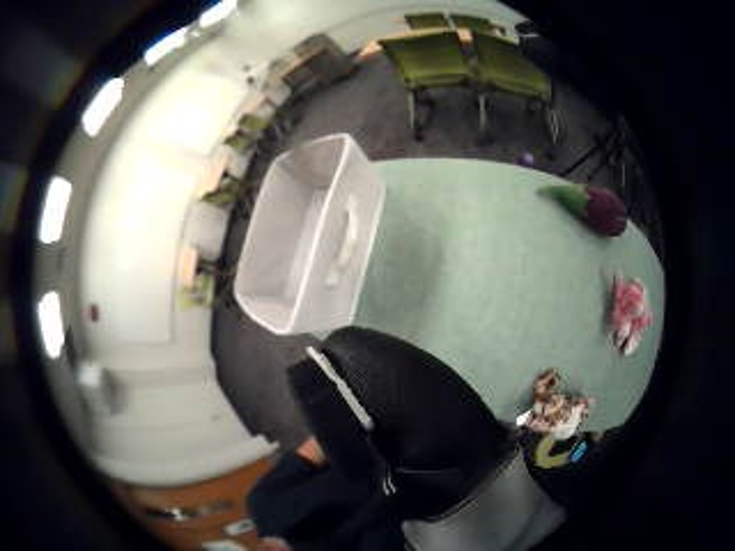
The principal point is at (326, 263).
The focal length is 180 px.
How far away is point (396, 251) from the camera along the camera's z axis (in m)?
0.34

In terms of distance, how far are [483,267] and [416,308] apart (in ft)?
0.45

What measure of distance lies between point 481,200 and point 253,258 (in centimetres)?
49.0

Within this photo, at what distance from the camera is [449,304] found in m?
0.26

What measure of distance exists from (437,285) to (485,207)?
0.17m

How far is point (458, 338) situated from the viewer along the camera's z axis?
240 millimetres

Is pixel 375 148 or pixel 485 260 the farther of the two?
pixel 375 148

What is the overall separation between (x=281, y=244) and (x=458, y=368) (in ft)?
1.50

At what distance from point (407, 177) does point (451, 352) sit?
0.36 meters

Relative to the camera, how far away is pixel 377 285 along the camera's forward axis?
341mm

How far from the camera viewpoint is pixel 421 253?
307 millimetres

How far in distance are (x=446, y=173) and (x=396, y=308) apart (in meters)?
0.29

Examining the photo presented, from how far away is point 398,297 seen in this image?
314 mm

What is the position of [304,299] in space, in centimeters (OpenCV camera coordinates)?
(-3.2, 5.1, 25.0)

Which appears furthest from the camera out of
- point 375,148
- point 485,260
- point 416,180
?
point 375,148

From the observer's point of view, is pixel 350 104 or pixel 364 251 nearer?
pixel 364 251

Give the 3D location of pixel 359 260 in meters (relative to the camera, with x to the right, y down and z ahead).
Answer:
(0.064, -0.007, 0.345)

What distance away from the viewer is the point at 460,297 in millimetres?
253

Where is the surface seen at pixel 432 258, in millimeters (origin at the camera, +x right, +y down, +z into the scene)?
(192, -10, 293)

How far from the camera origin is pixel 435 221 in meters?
0.30

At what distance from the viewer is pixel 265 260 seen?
41.7 centimetres

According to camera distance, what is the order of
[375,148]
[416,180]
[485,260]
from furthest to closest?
[375,148] > [416,180] > [485,260]

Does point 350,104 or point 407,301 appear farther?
point 350,104
